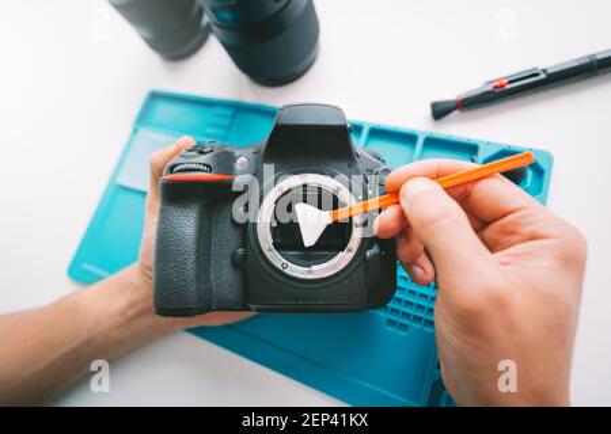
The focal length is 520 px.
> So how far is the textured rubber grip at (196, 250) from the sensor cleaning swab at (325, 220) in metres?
It comes to 0.074 m.
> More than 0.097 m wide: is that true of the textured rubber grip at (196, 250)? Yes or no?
No.
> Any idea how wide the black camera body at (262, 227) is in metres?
Maybe 0.133 m.
